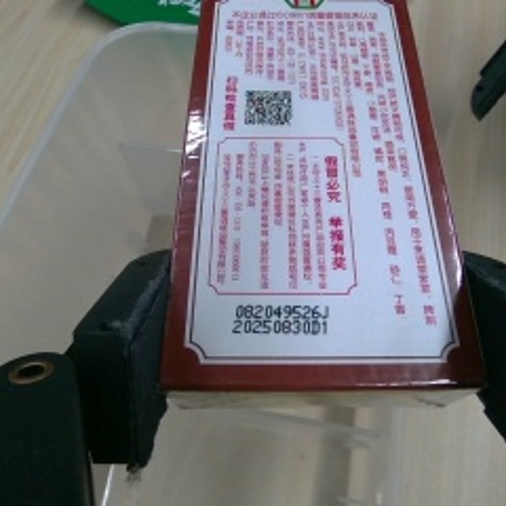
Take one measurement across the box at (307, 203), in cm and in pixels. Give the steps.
Real size: about 5.0 cm
Opposite edges: (180, 203), (448, 203)
Size in the image = 448 - 180 = 268 px
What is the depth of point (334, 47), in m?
0.104
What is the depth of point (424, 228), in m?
0.083
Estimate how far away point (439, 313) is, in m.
0.076
